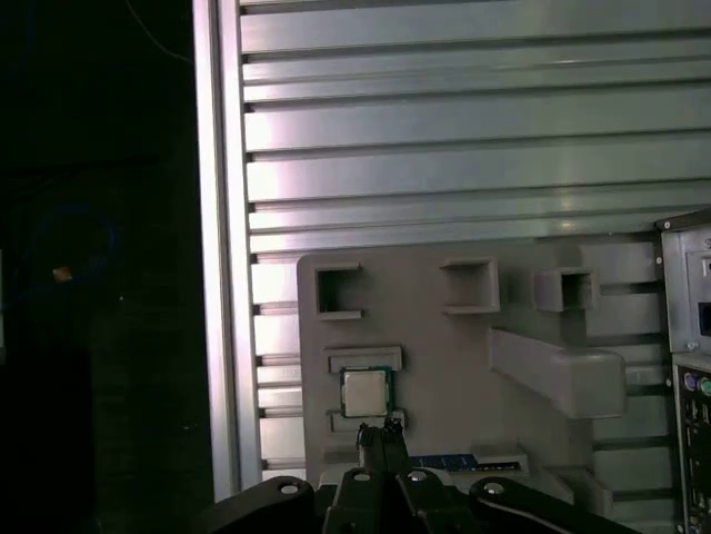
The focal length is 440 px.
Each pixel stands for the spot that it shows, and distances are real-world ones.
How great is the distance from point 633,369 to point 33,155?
149.2cm

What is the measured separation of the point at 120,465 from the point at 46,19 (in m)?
1.277

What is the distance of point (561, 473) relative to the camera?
328mm

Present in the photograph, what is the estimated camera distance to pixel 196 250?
1214 millimetres

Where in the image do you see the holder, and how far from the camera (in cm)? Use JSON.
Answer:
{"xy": [444, 367], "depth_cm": 33.4}

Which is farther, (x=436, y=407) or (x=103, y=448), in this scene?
(x=103, y=448)

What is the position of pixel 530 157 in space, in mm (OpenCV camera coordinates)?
(138, -91, 346)

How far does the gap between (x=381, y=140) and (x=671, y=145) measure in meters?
0.230

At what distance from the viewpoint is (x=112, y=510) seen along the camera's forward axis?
3.882 feet

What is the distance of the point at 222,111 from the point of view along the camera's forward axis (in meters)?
0.354

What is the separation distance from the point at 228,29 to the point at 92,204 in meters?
1.078

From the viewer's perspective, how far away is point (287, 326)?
0.343 meters

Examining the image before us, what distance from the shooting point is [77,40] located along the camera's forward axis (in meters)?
1.243

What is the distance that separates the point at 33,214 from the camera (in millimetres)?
1219

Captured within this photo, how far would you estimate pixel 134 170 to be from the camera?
122.4 centimetres

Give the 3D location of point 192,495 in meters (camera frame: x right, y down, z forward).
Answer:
(-0.443, 0.605, 1.182)

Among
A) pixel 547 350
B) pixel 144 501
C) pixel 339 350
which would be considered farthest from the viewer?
pixel 144 501

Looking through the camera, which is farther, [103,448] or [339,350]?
[103,448]
